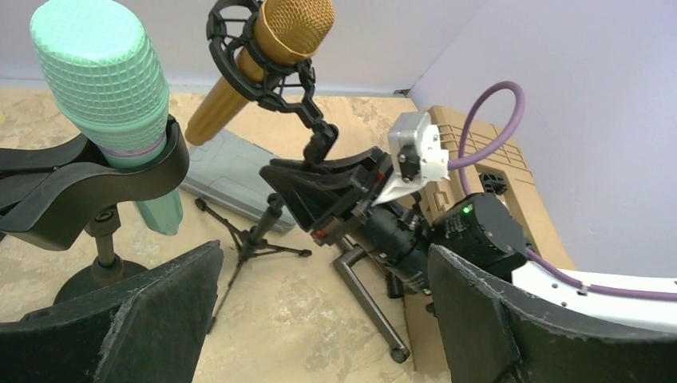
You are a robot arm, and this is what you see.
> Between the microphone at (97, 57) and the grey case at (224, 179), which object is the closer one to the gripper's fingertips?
microphone
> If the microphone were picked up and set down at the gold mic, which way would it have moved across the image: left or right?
right
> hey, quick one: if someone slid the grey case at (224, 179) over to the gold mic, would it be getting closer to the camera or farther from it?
closer
